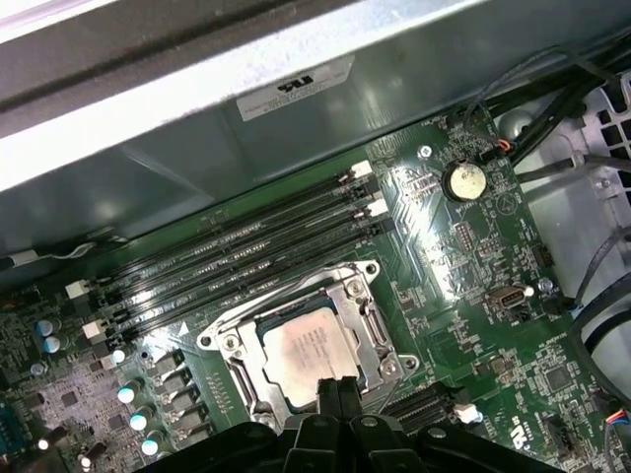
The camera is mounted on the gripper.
Determine whether the spot at x=353, y=189 is located at a distance greater than 100 millimeters from the camera.
A. No B. Yes
B
Determine whether the spot at x=580, y=24 is located at a distance greater than 80 millimeters from the camera.
A. No B. Yes
B
Determine whether the spot at x=35, y=256 is located at a distance greater than 67 millimeters from the camera.
A. Yes B. No
A
